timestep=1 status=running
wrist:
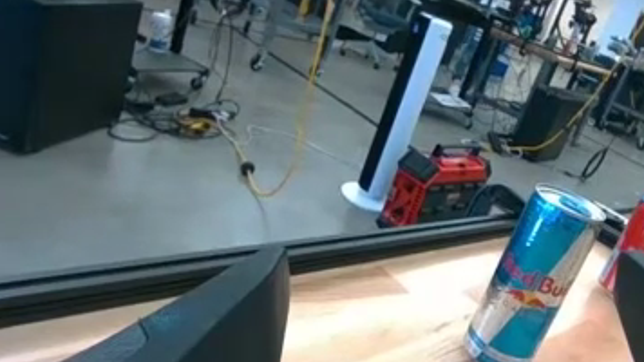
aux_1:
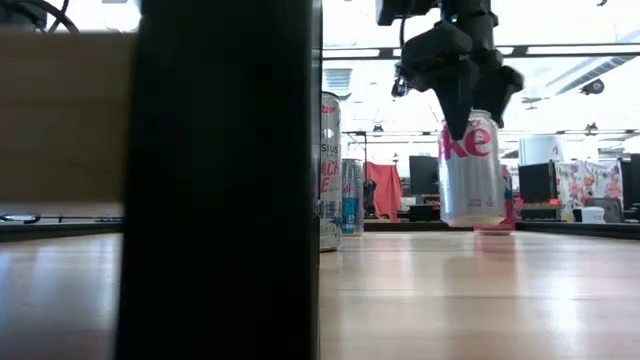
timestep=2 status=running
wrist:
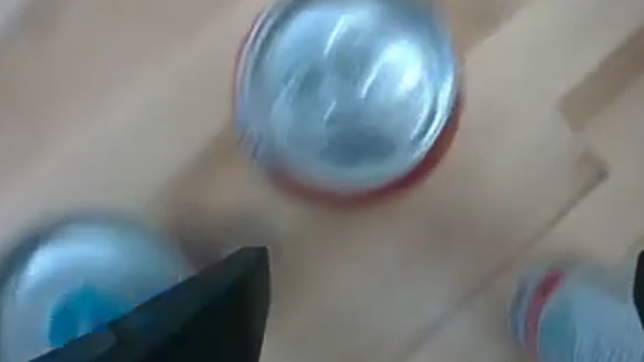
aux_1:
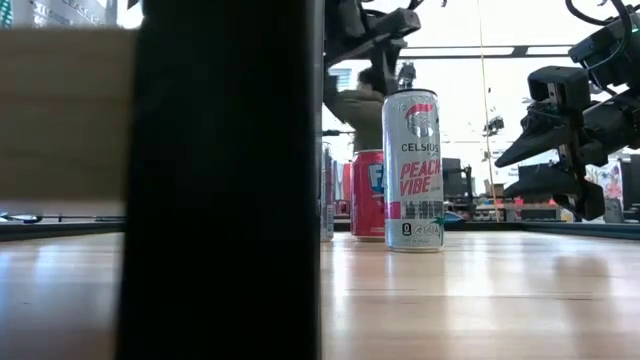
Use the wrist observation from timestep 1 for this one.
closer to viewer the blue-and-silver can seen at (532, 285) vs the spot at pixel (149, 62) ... the blue-and-silver can seen at (532, 285)
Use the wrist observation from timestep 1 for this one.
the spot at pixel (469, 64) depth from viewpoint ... 447 cm
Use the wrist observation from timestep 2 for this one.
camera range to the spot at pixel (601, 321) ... 18 cm
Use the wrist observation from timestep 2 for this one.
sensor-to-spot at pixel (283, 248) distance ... 27 cm
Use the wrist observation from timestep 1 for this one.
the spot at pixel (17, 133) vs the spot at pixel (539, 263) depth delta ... 180 cm
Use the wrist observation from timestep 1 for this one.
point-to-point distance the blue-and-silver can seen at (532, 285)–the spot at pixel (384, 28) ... 478 cm
